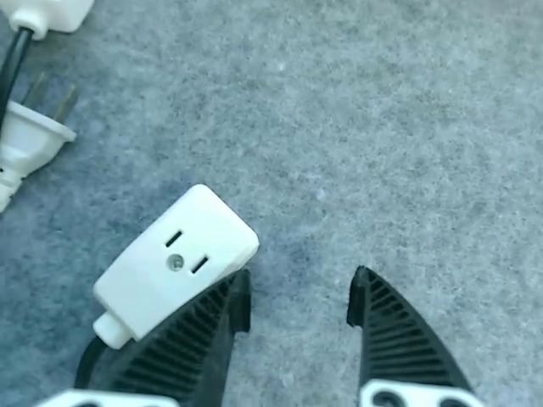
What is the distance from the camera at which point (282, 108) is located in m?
0.158

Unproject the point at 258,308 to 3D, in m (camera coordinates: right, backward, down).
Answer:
(-0.008, -0.139, 0.038)

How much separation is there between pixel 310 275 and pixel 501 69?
133 mm

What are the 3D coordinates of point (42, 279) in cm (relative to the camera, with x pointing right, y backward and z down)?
(-8.1, -13.1, 2.6)

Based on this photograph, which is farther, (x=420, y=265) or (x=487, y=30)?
(x=487, y=30)

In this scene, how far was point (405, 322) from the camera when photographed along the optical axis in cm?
9.7

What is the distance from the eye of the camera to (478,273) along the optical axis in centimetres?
15.2

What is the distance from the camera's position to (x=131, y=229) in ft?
0.456

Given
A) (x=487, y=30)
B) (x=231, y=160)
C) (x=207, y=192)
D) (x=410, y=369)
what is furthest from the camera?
(x=487, y=30)

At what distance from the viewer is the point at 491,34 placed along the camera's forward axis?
0.184 m

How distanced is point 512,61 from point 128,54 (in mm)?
172

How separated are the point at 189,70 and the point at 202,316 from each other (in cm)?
10.2

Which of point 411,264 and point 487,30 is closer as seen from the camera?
point 411,264

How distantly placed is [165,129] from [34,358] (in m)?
0.091

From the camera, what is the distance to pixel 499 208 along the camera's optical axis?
0.525 feet

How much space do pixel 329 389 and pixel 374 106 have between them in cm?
11.4

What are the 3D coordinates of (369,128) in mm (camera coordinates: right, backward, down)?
(37, -161, -32)

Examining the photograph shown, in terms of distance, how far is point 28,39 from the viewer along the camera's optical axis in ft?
0.455

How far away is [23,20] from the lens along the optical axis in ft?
0.445

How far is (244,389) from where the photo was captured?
5.22 inches

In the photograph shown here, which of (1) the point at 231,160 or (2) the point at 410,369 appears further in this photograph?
(1) the point at 231,160

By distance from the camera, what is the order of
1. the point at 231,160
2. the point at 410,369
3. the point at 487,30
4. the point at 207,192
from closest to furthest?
the point at 410,369
the point at 207,192
the point at 231,160
the point at 487,30

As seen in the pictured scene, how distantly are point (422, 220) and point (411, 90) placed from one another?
0.059 metres
